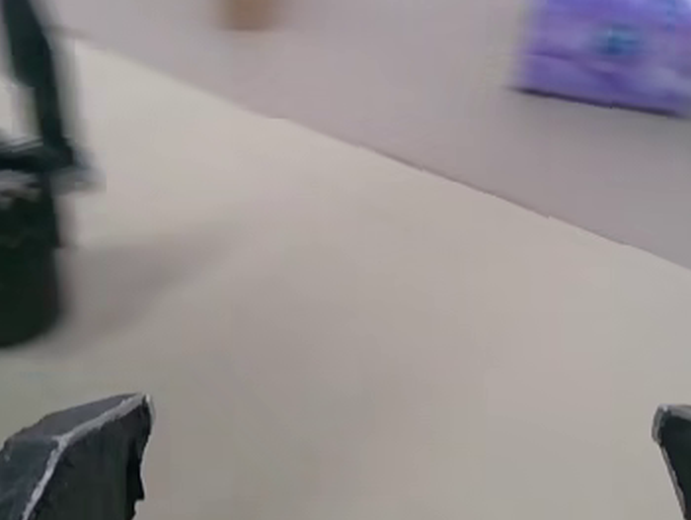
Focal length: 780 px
Query: How far away does the small black pointed plastic wedge @ [26, 54] sit from the point where this was shot? Round it. Write numbers in words.
Result: Ten inches
Query: which is deeper the surface at [632, 56] or the surface at [54, 86]
Result: The surface at [632, 56]
Query: Quick one: the surface at [64, 325] nearer the lens than the surface at [340, 133]?
Result: Yes
